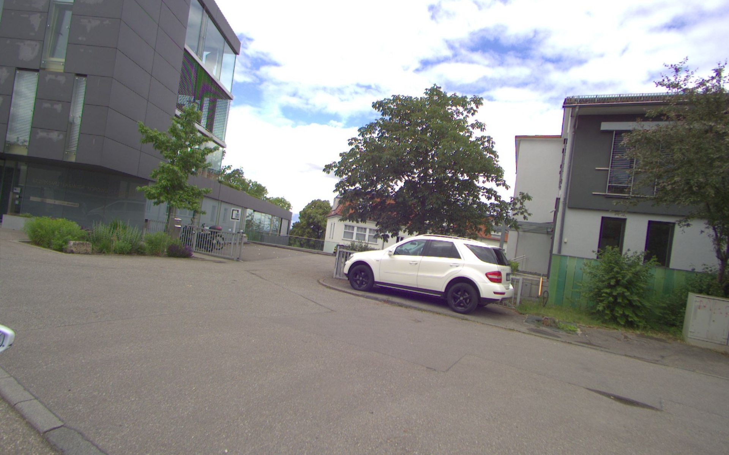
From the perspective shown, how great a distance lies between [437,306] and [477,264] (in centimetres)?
148

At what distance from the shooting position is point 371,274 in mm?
10423

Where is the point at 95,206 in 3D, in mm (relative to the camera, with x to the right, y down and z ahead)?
(-12558, -1373, 17368)

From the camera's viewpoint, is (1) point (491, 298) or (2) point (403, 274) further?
(2) point (403, 274)

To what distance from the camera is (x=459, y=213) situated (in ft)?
40.7

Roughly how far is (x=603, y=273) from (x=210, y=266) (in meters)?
11.8

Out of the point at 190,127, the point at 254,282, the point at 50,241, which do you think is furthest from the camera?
the point at 190,127

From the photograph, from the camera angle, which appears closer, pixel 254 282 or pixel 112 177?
pixel 254 282

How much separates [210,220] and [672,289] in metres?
23.8

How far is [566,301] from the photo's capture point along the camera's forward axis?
12496 millimetres

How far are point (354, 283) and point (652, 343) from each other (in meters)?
7.03

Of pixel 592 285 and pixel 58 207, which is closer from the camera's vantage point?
pixel 592 285

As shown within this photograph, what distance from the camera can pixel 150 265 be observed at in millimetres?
9965

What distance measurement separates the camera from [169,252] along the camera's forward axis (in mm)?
13141

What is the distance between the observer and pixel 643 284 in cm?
969

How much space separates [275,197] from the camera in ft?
245

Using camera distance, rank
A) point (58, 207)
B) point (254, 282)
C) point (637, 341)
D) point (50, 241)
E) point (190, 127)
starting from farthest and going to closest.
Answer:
point (58, 207) → point (190, 127) → point (50, 241) → point (254, 282) → point (637, 341)

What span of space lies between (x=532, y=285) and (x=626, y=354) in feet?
28.0

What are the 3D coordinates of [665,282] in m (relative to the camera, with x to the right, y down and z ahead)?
(9.21, 1.32, 11.54)

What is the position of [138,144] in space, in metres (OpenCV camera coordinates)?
(-9.65, -3.81, 15.91)

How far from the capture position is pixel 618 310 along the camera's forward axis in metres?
10.1

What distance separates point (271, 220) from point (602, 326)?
1394 inches

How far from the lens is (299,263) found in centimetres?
1944
